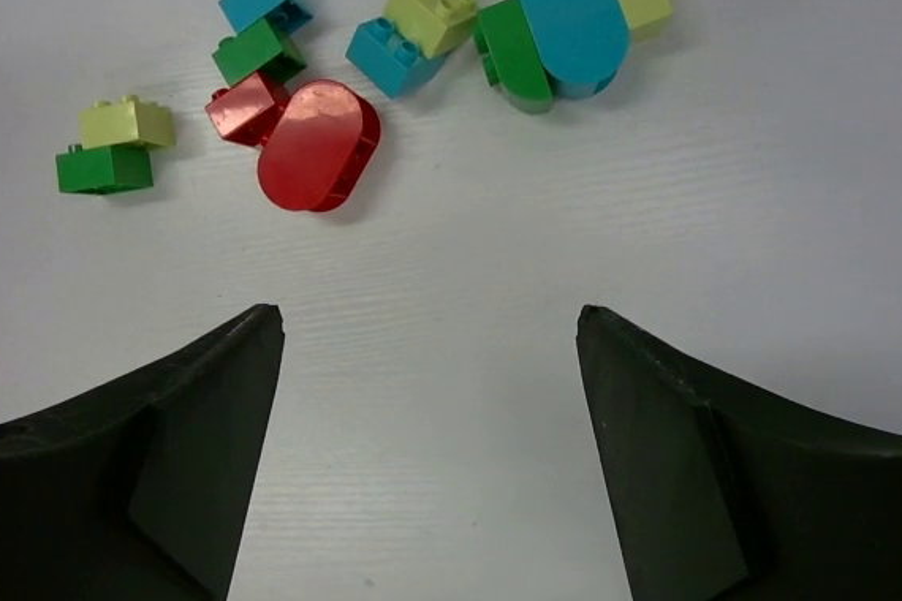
Q1. One person says the yellow-green brick at pixel 135,122 is left of the light blue brick at pixel 380,52 in the camera view; another says right. Which word did the mistaken person use: left or right?
A1. right

Q2. Turn the photo upside down with a half-turn. Is the light blue brick at pixel 380,52 then to the right or left of the yellow-green brick at pixel 135,122?
A2. left

Q3. In pixel coordinates with the origin at the top-left and y increasing downward, which has the smaller y value: the light blue brick at pixel 380,52 or the green brick at pixel 103,170?
A3. the light blue brick

